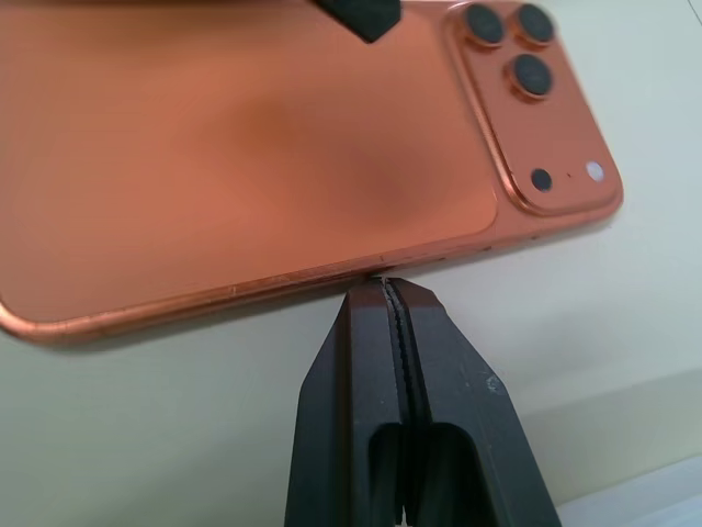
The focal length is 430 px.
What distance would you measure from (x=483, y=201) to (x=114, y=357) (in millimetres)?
90

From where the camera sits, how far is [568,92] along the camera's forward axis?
123mm

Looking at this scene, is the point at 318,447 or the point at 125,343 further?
the point at 125,343

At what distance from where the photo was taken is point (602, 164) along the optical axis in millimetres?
120

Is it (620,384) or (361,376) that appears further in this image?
(620,384)

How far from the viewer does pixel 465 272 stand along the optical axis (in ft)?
0.351

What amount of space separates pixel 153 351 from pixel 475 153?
0.089 m

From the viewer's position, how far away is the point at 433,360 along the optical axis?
6.6 centimetres

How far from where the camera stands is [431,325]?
7.2 centimetres

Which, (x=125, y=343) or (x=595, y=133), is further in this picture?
(x=595, y=133)

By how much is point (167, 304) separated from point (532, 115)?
104 mm

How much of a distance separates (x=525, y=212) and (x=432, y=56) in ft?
0.159

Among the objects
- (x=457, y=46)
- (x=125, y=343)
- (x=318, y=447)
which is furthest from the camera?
(x=457, y=46)

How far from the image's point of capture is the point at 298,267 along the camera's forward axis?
0.090 metres

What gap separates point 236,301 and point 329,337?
24 millimetres

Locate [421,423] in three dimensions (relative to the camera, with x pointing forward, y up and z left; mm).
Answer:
(59, -22, -10)

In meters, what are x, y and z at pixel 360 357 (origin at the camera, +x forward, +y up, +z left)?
(0.066, -0.014, -0.002)

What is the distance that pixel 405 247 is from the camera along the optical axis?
9.9 centimetres

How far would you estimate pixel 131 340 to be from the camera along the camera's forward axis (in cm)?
8.6

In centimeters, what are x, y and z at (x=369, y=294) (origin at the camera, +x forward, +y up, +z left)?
(8.2, -0.6, -0.4)

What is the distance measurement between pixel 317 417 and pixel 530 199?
0.264ft

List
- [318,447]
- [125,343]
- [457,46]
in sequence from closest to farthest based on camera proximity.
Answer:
[318,447], [125,343], [457,46]

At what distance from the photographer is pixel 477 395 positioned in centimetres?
6.2
